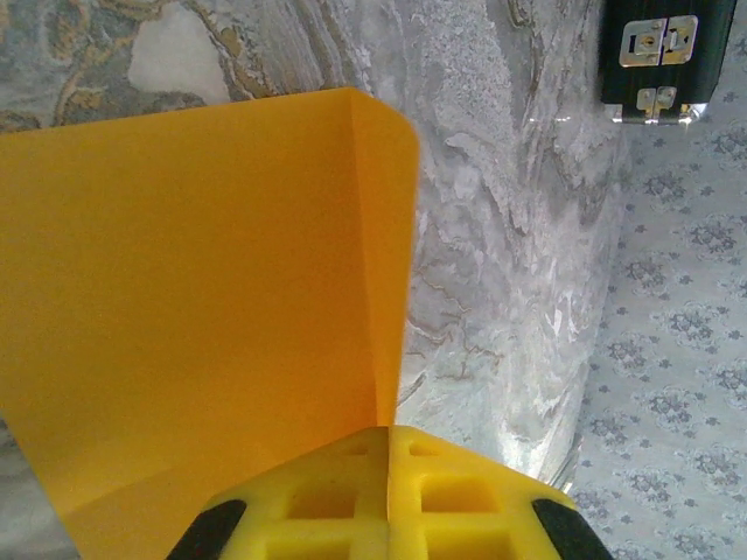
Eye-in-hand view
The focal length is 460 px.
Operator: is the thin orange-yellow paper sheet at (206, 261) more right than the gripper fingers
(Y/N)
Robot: N.
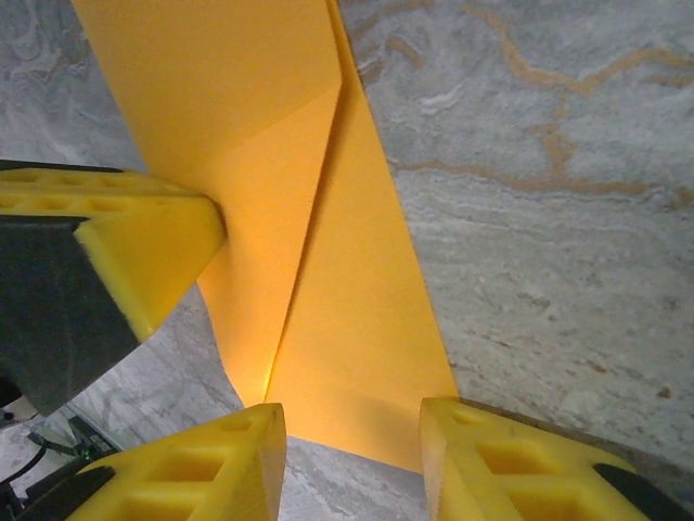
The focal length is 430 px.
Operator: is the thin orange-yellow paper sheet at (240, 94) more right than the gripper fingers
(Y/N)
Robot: N.
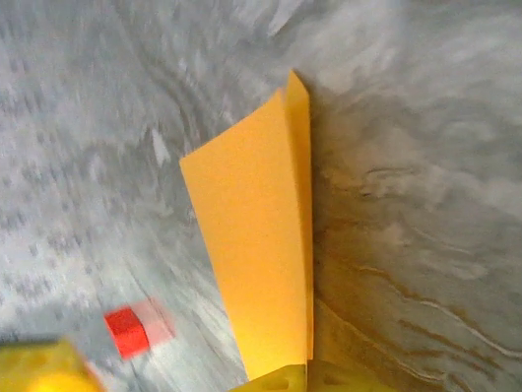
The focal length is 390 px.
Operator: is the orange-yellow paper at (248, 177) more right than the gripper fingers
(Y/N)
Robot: N.
